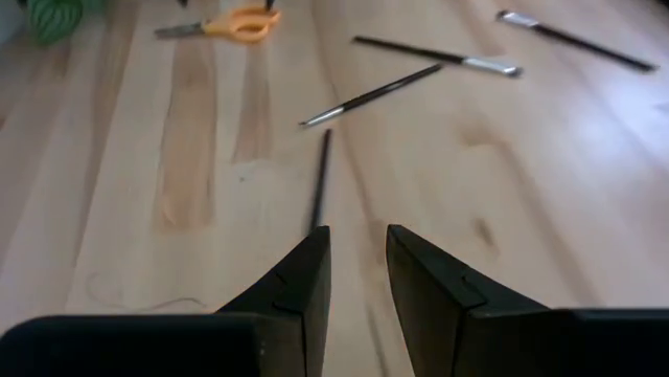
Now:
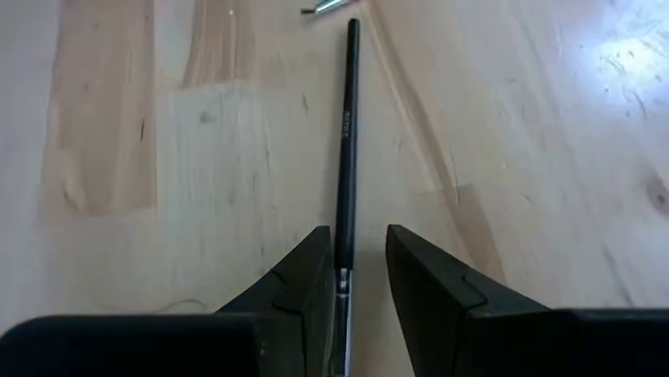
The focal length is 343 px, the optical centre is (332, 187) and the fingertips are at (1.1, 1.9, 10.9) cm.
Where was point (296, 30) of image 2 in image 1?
[296, 134]
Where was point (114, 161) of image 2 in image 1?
[192, 201]
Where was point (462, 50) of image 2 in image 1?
[389, 147]
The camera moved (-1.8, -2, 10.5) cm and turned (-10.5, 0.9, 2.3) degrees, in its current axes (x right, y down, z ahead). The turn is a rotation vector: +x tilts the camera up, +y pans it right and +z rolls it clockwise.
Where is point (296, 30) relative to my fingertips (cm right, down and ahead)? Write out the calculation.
In image 1: (296, 134)
Lens distortion: small
Corrected for the turn = (296, 134) rotated by (10.5, -0.9, -2.3) degrees = (285, 69)
Shift in y = 69 - 30 = 39 px
Pixels from centre = 69 - 187 = -118 px
Depth = (focal length * move down - pixels from centre * move ahead) / shift = (343 * (-2) - (-118) * 10.5) / 39 = (-686 - (-1239)) / 39 = 553 / 39 = 14.2 cm
Right of the camera = (x - centre x) * depth / focal length = (296 - 332) * 14.2 / 343 = -1.5 cm
Down from the camera = (y - centre y) * depth / focal length = (30 - 187) * 14.2 / 343 = -6.5 cm
From the fingertips = (right, down, depth) - fingertips = (-1.5, -6.5, 14.2) - (1.1, 1.9, 10.9) = (-2.6, -8.4, 3.3) cm
Would closing now pinch that exact spot? no
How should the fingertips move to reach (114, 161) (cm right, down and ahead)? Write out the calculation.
In image 1: (192, 201)
Lens distortion: small
Corrected for the turn = (192, 201) rotated by (10.5, -0.9, -2.3) degrees = (184, 144)
Shift in x = 184 - 114 = 70 px
Pixels from centre = 184 - 332 = -148 px
Depth = (focal length * move right - pixels from centre * move ahead) / shift = (343 * (-1.8) - (-148) * 10.5) / 70 = (-617.4 - (-1554)) / 70 = 936.6 / 70 = 13.4 cm
Right of the camera = (x - centre x) * depth / focal length = (114 - 332) * 13.4 / 343 = -8.5 cm
Down from the camera = (y - centre y) * depth / focal length = (161 - 187) * 13.4 / 343 = -1.0 cm
From the fingertips = (right, down, depth) - fingertips = (-8.5, -1.0, 13.4) - (1.1, 1.9, 10.9) = (-9.6, -2.9, 2.5) cm
Would closing now pinch that exact spot? no
